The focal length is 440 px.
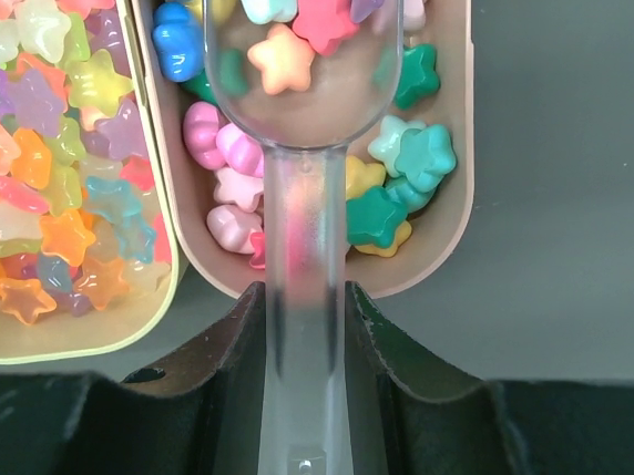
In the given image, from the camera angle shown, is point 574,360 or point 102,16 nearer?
point 102,16

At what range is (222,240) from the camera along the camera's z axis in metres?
0.17

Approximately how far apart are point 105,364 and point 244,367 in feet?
0.50

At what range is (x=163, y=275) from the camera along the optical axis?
0.570 ft

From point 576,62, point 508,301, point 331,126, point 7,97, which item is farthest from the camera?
point 508,301

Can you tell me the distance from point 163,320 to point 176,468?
0.16 meters

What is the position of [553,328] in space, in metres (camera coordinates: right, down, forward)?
(0.119, 0.046, 0.216)

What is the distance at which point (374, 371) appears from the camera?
0.254ft

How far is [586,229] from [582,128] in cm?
4.7

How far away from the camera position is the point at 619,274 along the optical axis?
20.9 centimetres

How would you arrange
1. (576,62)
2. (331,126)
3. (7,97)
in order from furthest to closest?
(576,62)
(7,97)
(331,126)

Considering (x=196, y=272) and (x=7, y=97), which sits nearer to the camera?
(x=7, y=97)

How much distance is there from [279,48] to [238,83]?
1.6cm

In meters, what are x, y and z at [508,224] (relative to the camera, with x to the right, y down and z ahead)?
(0.087, -0.006, 0.197)

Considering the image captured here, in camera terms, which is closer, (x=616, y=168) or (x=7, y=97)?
(x=7, y=97)

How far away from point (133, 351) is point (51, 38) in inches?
5.35

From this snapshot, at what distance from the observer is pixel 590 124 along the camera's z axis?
185 millimetres

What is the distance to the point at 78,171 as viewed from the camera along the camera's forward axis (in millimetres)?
157

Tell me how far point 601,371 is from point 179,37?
25.2 centimetres

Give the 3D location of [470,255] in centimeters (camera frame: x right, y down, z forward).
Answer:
(7.1, 0.8, 20.0)

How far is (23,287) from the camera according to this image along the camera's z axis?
0.552ft

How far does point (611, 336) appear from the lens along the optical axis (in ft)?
0.72

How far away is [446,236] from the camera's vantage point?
0.15m
